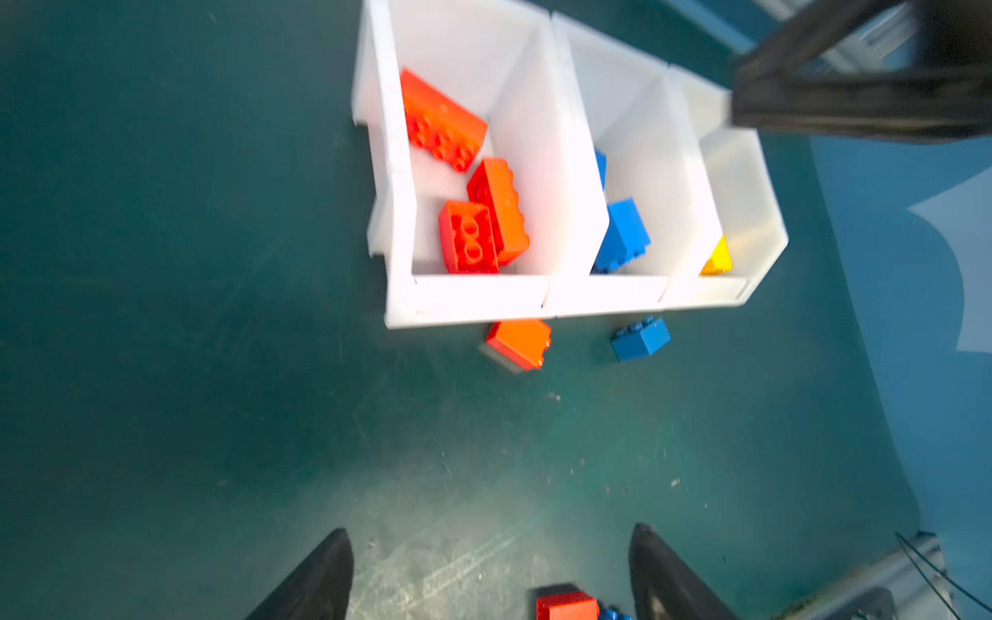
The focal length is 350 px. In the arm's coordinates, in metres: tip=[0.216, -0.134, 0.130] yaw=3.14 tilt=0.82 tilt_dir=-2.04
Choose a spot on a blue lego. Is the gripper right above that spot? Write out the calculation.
Blue lego: at (638, 341)
Going straight down, the gripper lands at: (394, 478)
Error right in the image ≈ 0.182 m
Error up in the image ≈ 0.086 m
Image right, in the arm's axes = (cos(yaw), sin(yaw)) = (cos(3.14), sin(3.14)) = (-1.000, 0.002)
Image up, in the arm's axes = (-sin(yaw), cos(yaw)) = (-0.002, -1.000)
Move = error right × image right + error up × image up = 0.182 × (-1.000, 0.002) + 0.086 × (-0.002, -1.000) = (-0.182, -0.086) m
Target = tip + move = (0.216, -0.134) + (-0.182, -0.086) = (0.034, -0.220) m
Distance to move = √((-0.182)² + (-0.086)²) = 0.201 m
Lined up (within 0.02 m)? 0.201 ≥ 0.02, so no
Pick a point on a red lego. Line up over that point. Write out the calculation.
Red lego: at (463, 220)
Going straight down, the gripper lands at: (394, 478)
Error right in the image ≈ 0.030 m
Error up in the image ≈ 0.148 m
Image right, in the arm's axes = (cos(yaw), sin(yaw)) = (cos(3.14), sin(3.14)) = (-1.000, 0.002)
Image up, in the arm's axes = (-sin(yaw), cos(yaw)) = (-0.002, -1.000)
Move = error right × image right + error up × image up = 0.030 × (-1.000, 0.002) + 0.148 × (-0.002, -1.000) = (-0.030, -0.148) m
Target = tip + move = (0.216, -0.134) + (-0.030, -0.148) = (0.186, -0.282) m
Distance to move = √((-0.030)² + (-0.148)²) = 0.151 m
Lined up before the move (within 0.02 m)? 0.151 ≥ 0.02, so no
